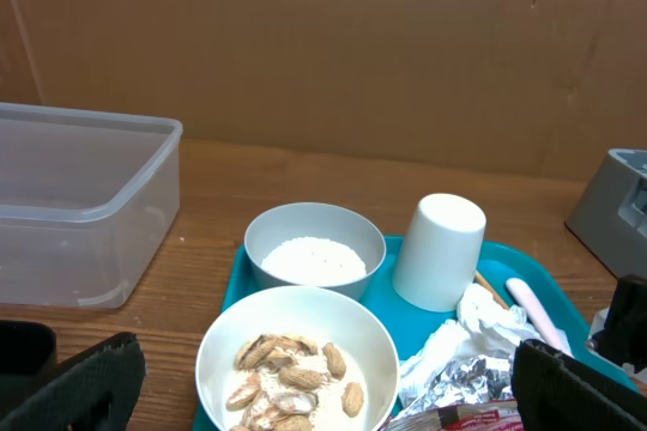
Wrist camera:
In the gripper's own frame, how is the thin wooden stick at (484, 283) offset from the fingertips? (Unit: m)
right 0.141 m, down 0.138 m and forward 0.222 m
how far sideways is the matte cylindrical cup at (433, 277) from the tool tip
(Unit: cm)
right 8.6 cm
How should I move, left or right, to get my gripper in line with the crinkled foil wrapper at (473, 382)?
right
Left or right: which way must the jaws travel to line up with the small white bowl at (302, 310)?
left
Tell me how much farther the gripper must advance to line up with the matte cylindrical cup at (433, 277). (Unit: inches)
7.8 in
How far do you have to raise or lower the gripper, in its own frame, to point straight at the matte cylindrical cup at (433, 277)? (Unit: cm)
down 11.6 cm
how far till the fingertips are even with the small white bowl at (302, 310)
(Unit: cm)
15.3 cm
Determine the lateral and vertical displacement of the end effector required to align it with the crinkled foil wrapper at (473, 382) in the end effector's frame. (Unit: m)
right 0.093 m and down 0.132 m
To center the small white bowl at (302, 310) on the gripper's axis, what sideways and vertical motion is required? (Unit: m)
left 0.019 m and down 0.113 m
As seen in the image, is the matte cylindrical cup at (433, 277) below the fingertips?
no
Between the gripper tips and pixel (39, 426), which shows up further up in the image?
the gripper tips
